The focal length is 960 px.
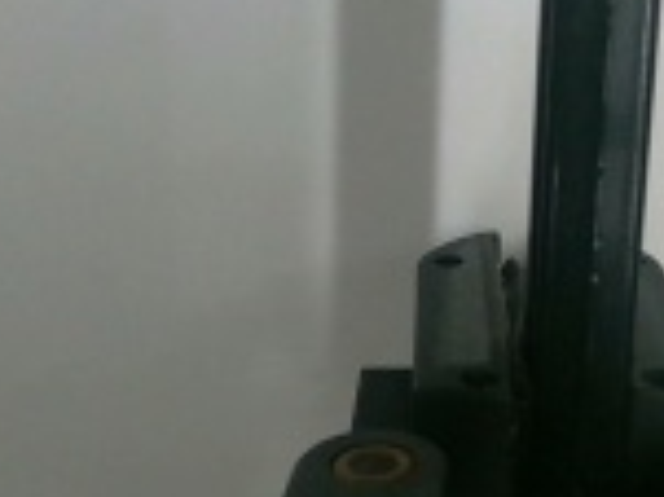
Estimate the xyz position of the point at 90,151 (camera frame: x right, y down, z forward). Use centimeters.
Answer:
(-4.5, -1.8, 18.6)

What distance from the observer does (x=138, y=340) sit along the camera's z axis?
0.19 metres

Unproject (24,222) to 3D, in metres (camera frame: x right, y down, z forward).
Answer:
(-0.058, -0.005, 0.189)

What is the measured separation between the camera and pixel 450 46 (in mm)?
173

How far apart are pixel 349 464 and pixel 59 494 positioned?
136mm

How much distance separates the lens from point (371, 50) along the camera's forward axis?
0.17 metres

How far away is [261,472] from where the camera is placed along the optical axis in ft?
0.62

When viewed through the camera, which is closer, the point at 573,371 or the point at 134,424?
the point at 573,371

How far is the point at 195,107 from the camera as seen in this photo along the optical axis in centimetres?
18.2

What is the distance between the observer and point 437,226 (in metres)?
0.18

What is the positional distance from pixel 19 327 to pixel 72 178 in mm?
31

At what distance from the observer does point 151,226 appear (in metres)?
0.19

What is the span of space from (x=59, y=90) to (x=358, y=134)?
0.185ft

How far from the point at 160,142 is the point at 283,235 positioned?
0.093 ft

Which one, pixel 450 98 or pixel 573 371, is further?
pixel 450 98

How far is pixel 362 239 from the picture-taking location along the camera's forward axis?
0.590ft

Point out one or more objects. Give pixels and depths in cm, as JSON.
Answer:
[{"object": "thin black bar", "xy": [600, 24], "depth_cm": 7.7}, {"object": "white lid", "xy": [103, 200], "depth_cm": 18.7}]

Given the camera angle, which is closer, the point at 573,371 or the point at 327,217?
the point at 573,371
